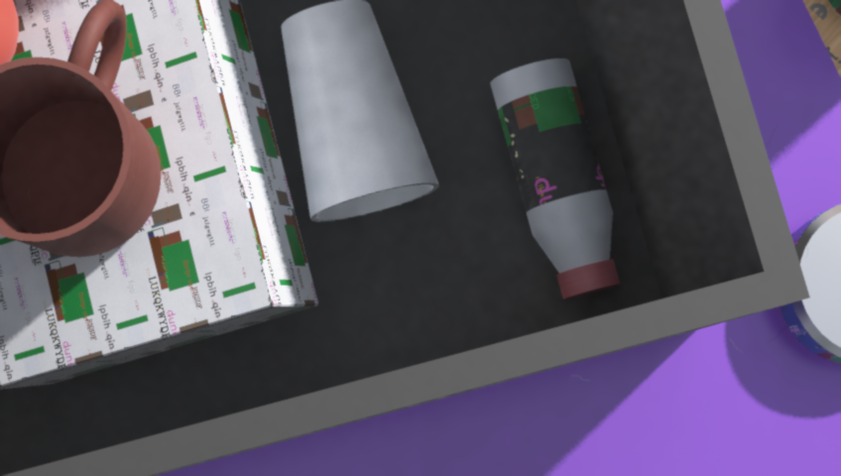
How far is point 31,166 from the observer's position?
0.660m

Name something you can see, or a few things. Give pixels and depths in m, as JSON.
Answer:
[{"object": "cup", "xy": [351, 114], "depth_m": 0.699}, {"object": "bottle", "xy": [558, 173], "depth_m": 0.716}]

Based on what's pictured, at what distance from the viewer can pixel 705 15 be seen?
54.7cm

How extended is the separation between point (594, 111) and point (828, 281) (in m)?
0.151

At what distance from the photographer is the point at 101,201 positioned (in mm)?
660

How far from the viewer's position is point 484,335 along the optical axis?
749 millimetres

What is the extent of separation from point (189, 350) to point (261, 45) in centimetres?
16.8

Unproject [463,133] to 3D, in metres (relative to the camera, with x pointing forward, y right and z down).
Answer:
(0.762, 0.023, -0.056)

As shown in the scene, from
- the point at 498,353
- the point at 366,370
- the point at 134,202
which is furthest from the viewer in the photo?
the point at 366,370

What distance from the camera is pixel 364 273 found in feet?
2.471

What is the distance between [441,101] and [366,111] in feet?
0.248

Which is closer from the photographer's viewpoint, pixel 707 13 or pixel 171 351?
pixel 707 13

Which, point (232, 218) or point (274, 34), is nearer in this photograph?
point (232, 218)

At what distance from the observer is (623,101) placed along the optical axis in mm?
716

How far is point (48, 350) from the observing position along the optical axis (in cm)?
67.8

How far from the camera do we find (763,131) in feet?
2.511

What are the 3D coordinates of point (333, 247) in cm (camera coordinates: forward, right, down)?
(75.5, -4.6, 0.5)

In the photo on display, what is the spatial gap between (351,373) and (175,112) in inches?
6.77
